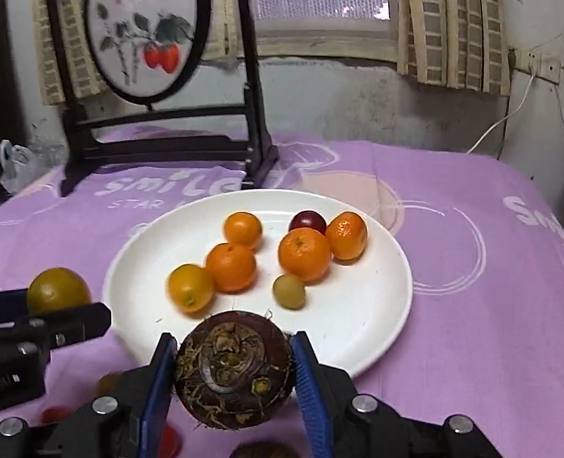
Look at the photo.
<question>Based on this photo, what's the distance between the surface at 376,8 and the dark brown fruit at pixel 233,372 (mm)?</question>
<answer>approx 1088 mm</answer>
<question>Is the surface at 418,445 in front of the dark brown fruit at pixel 233,372, as seen from the camera?</question>
<answer>Yes.</answer>
<question>What depth does the camera see the surface at 202,91 at (mm)?</question>
<answer>1061 mm.</answer>
<question>From where this photo was taken, how far away is the surface at 212,58 (mm)?</question>
<answer>About 979 mm.</answer>
<question>whats closer to the camera the surface at 33,73 or the surface at 459,364</question>
<answer>The surface at 459,364 is closest.</answer>
<question>The surface at 376,8 vs the surface at 180,226: how much deeper into the scene is the first (mm)?</question>
<answer>Around 497 mm, I think.</answer>
